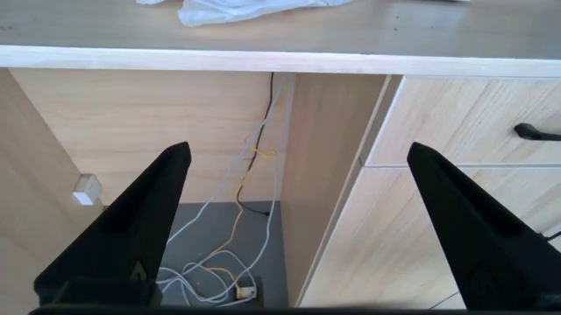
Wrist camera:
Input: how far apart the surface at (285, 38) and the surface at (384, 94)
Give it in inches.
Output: I get 4.7 in.
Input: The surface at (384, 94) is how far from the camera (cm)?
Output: The depth is 29.9 cm.
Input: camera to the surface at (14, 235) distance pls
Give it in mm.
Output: 768 mm from the camera.
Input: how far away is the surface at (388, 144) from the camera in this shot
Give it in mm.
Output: Approximately 350 mm.
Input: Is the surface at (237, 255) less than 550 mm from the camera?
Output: no
